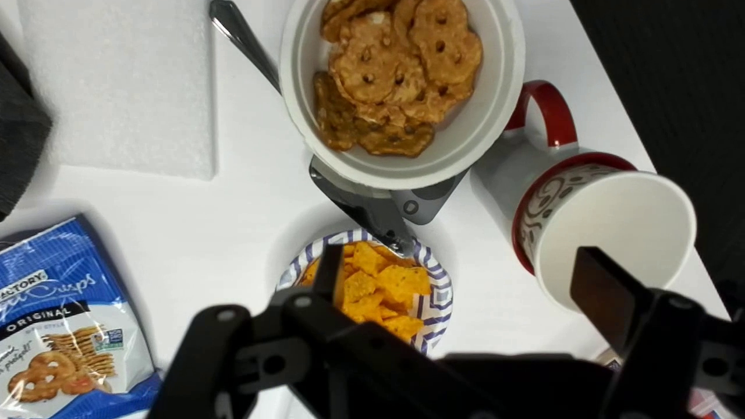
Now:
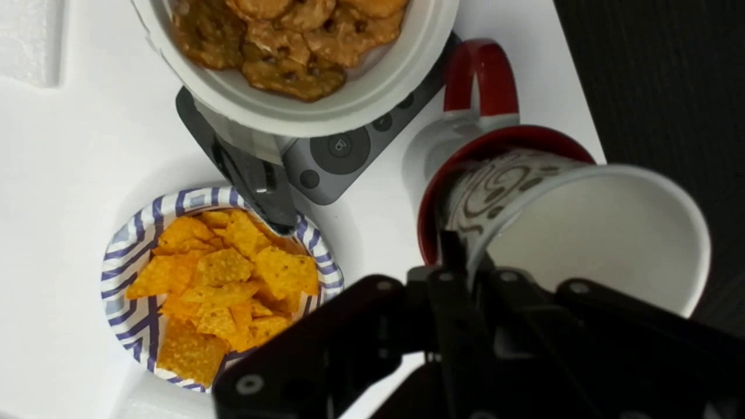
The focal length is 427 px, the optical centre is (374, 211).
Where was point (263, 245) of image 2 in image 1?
[383, 264]
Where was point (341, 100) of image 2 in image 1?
[438, 151]
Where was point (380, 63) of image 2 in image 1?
[461, 115]
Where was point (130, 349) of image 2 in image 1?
hidden
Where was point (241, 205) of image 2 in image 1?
[370, 240]
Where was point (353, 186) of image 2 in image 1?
[444, 206]
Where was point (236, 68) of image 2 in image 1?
[357, 143]
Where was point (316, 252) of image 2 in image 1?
[430, 264]
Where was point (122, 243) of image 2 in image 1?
[287, 284]
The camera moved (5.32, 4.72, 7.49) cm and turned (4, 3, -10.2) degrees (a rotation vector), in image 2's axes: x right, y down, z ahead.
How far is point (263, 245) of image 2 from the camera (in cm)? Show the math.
In image 1: (383, 264)
Lens distortion: small
Corrected for the turn = (383, 264) rotated by (-4, -3, 10.2) degrees = (348, 293)
Disparity in x = 348 − 263 = 85 px
Pixels from centre = 348 − 374 = -26 px
Depth = (focal length × move right − pixels from centre × move ahead) ÷ disparity = (427 × 5.32 − (-26) × 7.49) ÷ 85 = (2271.64 − (-194.74)) ÷ 85 = 2466.38 ÷ 85 = 29.0 cm
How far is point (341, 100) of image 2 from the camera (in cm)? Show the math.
In image 1: (438, 151)
Lens distortion: small
Corrected for the turn = (438, 151) rotated by (-4, -3, 10.2) degrees = (422, 191)
Disparity in y = 191 − 100 = 91 px
Pixels from centre = 191 − 211 = -20 px
Depth = (focal length × move down − pixels from centre × move ahead) ÷ disparity = (427 × 4.72 − (-20) × 7.49) ÷ 91 = (2015.44 − (-149.8)) ÷ 91 = 2165.24 ÷ 91 = 23.8 cm
